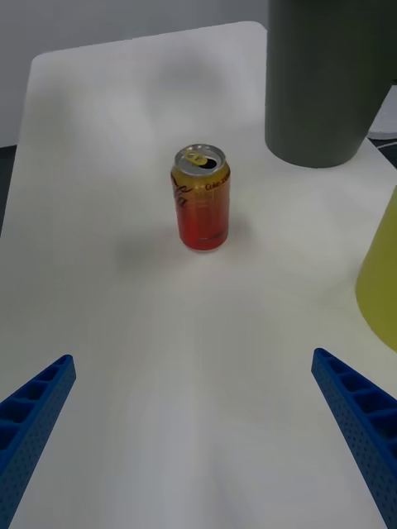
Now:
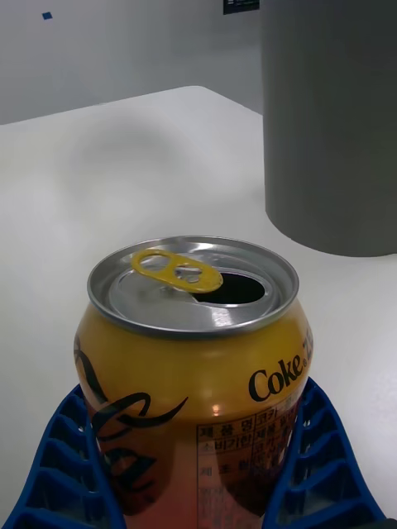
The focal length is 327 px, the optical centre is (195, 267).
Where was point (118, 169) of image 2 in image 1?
[180, 93]
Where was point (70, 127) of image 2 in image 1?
[149, 53]
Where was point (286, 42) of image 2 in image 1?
[274, 40]
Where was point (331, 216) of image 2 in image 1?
[291, 140]
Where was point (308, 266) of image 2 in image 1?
[275, 168]
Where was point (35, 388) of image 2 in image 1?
[129, 199]
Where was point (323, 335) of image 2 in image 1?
[267, 199]
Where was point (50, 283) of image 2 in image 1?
[135, 157]
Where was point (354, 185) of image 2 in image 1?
[302, 123]
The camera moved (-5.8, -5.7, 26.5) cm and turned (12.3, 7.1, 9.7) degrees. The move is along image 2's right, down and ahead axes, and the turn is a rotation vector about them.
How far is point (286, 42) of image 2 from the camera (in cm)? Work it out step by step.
Match in image 1: (274, 40)
Lens distortion: too large to triangulate
Estimated depth ≈ 21.8 cm
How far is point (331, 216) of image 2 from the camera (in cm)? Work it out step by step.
Match in image 1: (291, 140)
Lens distortion: small
With the camera's turn undone = (291, 140) rotated by (-12.3, -7.1, -9.7) degrees = (229, 208)
Shift in x = 229 - 331 = -102 px
Pixels from centre = 229 - 195 = 34 px
Depth = (focal length × move right - pixels from centre × move ahead) / shift = (327 × (-5.8) - 34 × 26.5) / (-102) = (-1896.6 - 901) / (-102) = -2797.6 / (-102) = 27.4 cm
